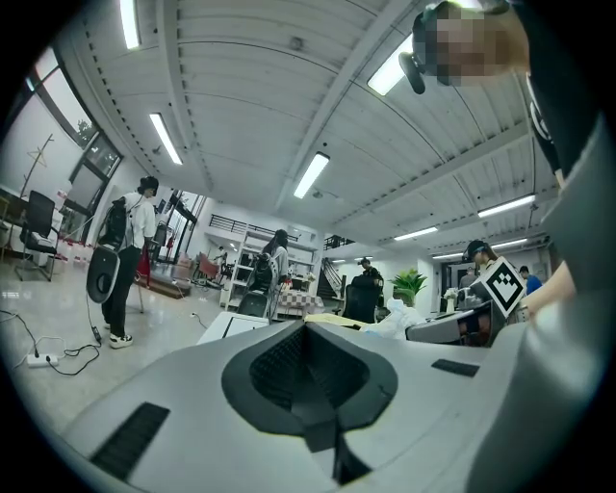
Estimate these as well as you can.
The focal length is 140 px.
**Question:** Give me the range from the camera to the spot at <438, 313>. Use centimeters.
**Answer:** about 446.6 centimeters

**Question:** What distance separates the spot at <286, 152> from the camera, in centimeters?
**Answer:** about 217.3 centimeters

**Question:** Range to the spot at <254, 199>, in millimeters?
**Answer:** about 3874 millimeters

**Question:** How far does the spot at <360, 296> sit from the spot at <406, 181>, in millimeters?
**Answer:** about 2195 millimeters

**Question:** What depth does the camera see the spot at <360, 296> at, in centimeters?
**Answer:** about 205.3 centimeters

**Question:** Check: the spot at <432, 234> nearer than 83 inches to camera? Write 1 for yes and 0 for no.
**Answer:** 0

